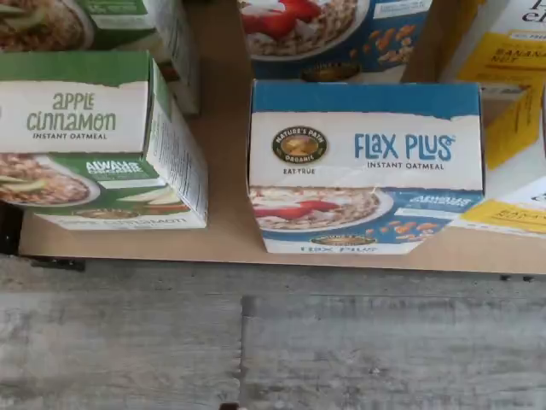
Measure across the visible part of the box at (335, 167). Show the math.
Physical size ≈ 12.2 cm
Edge pixels: (249, 166), (481, 170)
Apparent size = √((481 − 249)² + (170 − 166)²) = 232 px
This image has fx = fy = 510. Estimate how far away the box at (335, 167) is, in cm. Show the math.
Distance = focal length × physical size / apparent size = 510 × 12.2 / 232 = 26.8 cm
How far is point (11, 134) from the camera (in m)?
0.28
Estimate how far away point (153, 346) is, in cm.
53.7
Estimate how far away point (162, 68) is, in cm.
40.2
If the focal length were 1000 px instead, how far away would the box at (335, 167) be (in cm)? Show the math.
Distance = focal length × physical size / apparent size = 1000 × 12.2 / 232 = 52.6 cm
